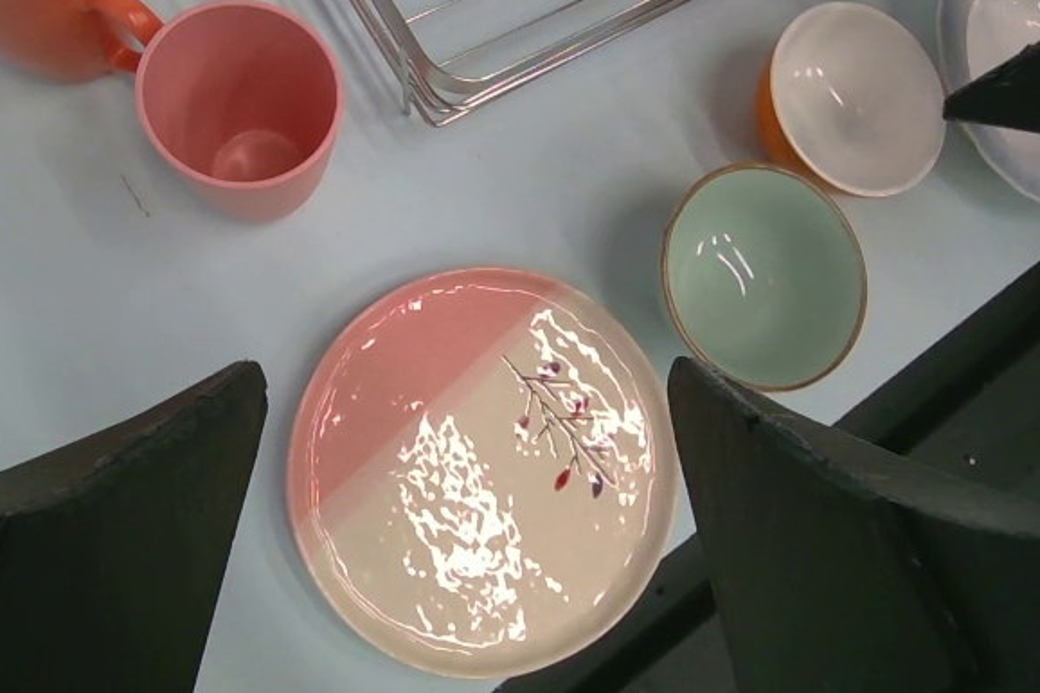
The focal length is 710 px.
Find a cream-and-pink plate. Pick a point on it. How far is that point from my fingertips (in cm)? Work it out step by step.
Where the fingertips would meet: pixel (463, 379), depth ~ 14.9 cm
Cream-and-pink plate: pixel (484, 470), depth ~ 36.7 cm
Forward = object depth - fingertip depth = 36.7 - 14.9 = 21.8 cm
Right of the fingertips ~ 0.8 cm
Down from the fingertips ~ 7.4 cm
Total distance = sqrt(forward**2 + right**2 + down**2) = sqrt(21.8**2 + 0.8**2 + 7.4**2) = 23.0 cm
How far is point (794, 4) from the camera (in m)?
0.46
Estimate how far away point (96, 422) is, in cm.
33.6
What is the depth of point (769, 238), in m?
0.40
